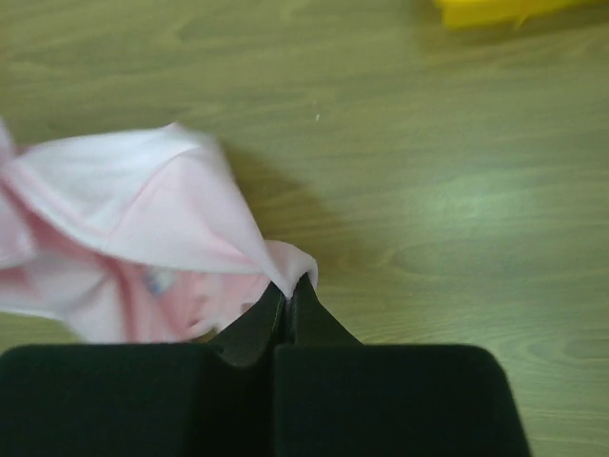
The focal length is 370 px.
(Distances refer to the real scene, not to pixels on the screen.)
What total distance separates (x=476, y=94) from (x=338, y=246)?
0.511 feet

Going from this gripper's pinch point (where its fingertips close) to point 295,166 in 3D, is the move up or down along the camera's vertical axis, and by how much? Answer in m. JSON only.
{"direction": "up", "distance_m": 0.073}

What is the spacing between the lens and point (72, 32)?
35.9 cm

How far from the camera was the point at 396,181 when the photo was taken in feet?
0.96

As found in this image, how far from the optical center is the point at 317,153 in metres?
0.31

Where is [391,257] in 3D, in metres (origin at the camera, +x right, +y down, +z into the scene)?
(0.066, 0.021, 0.292)

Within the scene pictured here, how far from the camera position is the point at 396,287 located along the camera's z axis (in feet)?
0.95

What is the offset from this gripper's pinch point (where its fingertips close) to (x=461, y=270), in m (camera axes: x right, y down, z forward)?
(0.122, 0.011, 0.132)

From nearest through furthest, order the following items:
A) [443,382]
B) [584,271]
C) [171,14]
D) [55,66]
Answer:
[443,382] < [584,271] < [171,14] < [55,66]

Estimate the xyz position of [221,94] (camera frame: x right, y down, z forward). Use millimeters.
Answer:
(-75, -118, 325)

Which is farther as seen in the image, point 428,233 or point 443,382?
point 428,233

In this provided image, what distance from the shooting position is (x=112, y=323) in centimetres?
28.8

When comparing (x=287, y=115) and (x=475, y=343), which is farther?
(x=287, y=115)

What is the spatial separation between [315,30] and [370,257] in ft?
0.63

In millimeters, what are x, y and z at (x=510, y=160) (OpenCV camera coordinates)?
(151, -52, 275)

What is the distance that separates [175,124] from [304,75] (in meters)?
0.12

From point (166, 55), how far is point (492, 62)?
0.902ft

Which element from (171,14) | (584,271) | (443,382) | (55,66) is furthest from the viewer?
(55,66)

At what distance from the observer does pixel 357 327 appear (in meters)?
0.30

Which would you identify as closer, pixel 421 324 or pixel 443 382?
pixel 443 382

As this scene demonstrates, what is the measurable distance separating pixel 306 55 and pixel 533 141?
0.19 metres

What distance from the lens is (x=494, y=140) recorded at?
0.28m

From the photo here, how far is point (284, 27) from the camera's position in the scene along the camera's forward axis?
1.028 feet

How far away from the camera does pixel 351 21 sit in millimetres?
302

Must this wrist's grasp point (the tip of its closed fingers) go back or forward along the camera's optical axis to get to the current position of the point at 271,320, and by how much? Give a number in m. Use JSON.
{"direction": "back", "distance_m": 0.054}

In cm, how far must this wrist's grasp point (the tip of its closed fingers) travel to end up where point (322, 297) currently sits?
15.9

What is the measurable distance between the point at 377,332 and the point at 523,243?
0.418ft
